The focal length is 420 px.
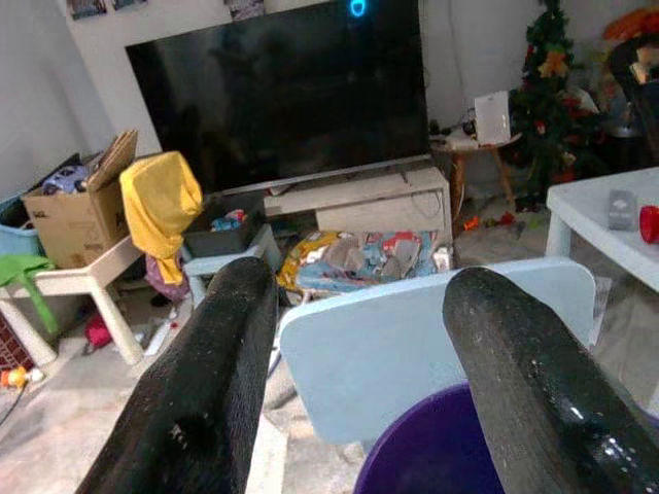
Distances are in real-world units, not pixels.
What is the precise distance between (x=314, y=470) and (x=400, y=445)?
71.7 centimetres

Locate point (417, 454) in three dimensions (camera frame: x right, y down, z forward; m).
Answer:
(0.081, 0.197, 0.394)

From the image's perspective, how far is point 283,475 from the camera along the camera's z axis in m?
0.99

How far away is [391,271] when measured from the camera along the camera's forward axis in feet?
4.53

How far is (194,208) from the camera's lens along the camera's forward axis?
1527mm

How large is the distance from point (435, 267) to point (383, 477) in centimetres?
77.3

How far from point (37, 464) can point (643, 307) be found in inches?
71.05

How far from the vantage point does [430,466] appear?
1.346ft

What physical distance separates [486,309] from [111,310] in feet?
4.92

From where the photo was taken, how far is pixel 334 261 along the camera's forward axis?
1286 millimetres

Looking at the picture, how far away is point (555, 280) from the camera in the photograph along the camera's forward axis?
0.48 meters

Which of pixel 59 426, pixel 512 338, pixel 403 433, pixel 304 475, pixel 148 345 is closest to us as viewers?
pixel 512 338

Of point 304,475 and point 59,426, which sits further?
point 59,426

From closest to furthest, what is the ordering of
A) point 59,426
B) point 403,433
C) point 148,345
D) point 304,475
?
point 403,433, point 304,475, point 59,426, point 148,345

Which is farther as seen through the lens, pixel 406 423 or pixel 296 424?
pixel 296 424

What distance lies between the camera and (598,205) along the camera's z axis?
36.25 inches

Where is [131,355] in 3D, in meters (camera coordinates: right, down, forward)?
(-0.687, 0.377, 1.431)

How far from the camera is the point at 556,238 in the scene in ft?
3.40

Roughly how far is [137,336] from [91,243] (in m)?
0.40

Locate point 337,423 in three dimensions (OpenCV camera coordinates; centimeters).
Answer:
(0.7, 22.7, 53.3)

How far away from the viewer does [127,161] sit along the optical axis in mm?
1469

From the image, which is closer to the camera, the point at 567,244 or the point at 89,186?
the point at 567,244

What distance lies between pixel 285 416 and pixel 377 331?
76.0 centimetres
